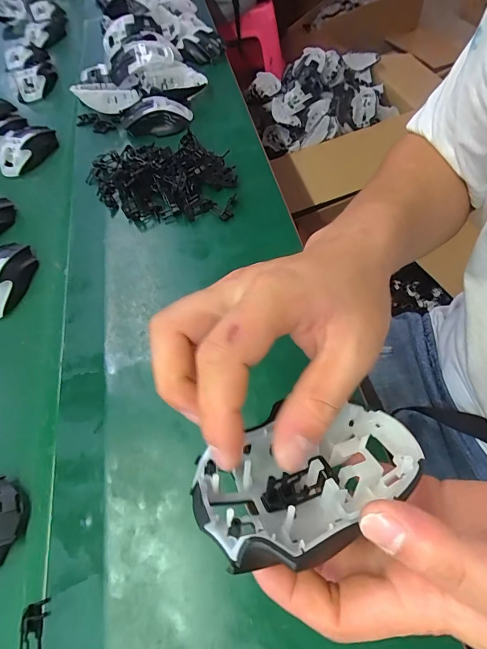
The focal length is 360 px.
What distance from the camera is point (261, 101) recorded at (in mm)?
1058

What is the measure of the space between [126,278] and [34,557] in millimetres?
290

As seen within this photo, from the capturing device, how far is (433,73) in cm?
122.2

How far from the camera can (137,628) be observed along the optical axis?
0.268 m

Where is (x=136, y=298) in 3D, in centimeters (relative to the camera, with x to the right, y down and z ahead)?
(-12.6, -3.1, 42.5)

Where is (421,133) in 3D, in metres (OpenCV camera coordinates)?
(0.162, -0.174, 0.327)

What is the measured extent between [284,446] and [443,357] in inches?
12.07

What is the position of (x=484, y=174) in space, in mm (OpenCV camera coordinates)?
(202, -126, 301)

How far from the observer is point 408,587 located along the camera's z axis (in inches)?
5.73

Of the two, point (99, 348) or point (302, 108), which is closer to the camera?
point (99, 348)

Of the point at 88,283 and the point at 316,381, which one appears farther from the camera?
the point at 88,283

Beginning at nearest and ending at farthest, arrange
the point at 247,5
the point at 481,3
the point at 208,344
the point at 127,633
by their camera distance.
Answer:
the point at 208,344 → the point at 127,633 → the point at 247,5 → the point at 481,3

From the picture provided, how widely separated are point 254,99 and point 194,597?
3.854 ft

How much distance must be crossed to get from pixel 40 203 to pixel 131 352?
362mm

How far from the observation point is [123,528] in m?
0.304

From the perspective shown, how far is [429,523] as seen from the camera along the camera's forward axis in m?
0.137

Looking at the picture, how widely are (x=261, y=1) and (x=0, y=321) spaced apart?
4.760 ft

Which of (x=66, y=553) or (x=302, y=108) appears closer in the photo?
(x=66, y=553)

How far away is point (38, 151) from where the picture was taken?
0.586 meters

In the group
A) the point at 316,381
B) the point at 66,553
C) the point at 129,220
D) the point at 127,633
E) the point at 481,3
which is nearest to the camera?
the point at 316,381

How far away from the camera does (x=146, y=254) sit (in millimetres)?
461

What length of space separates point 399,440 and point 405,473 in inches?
0.88

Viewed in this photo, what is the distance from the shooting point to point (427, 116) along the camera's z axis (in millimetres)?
321
